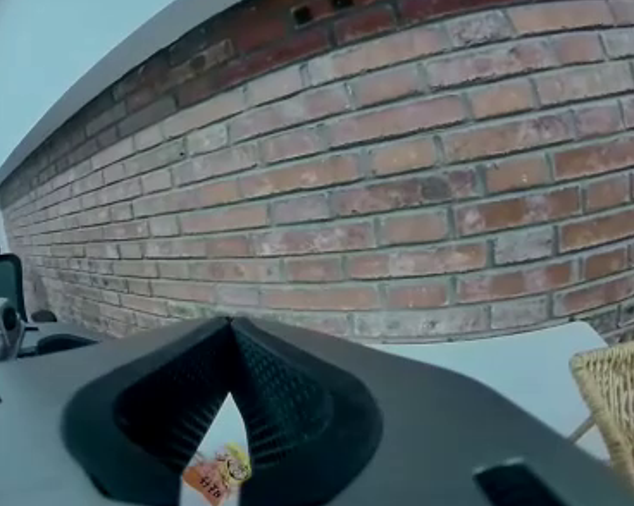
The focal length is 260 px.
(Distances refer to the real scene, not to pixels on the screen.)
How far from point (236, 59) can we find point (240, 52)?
0.051 ft

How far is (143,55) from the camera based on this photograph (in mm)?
371

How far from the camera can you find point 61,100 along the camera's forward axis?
0.383m

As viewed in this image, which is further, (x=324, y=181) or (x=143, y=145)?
(x=143, y=145)

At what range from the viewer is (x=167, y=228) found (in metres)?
0.570

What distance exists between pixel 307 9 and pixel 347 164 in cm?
29.4

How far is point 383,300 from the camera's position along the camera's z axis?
1.630 feet

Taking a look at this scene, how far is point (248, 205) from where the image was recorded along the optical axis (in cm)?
49.8

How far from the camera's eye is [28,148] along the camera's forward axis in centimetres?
56.5

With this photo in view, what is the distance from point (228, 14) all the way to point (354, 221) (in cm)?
48.4

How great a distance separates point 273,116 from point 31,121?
81.2 centimetres

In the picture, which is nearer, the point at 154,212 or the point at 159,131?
the point at 159,131

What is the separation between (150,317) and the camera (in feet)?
2.264

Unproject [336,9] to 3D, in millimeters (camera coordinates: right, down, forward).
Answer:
(65, -406, 341)

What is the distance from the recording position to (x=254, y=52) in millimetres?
391

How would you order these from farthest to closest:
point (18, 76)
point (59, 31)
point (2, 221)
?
point (2, 221) > point (18, 76) > point (59, 31)

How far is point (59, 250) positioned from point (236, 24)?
3.749 ft

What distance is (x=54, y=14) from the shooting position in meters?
0.283

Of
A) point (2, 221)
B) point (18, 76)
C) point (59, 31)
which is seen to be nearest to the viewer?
point (59, 31)

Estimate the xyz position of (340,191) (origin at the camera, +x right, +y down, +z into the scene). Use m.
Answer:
(0.042, -0.102, 0.452)

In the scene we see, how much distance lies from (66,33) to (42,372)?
2.726 feet

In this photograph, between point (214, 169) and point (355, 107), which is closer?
point (355, 107)

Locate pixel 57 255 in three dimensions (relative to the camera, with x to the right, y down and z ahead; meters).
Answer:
(-1.108, 0.081, 0.802)
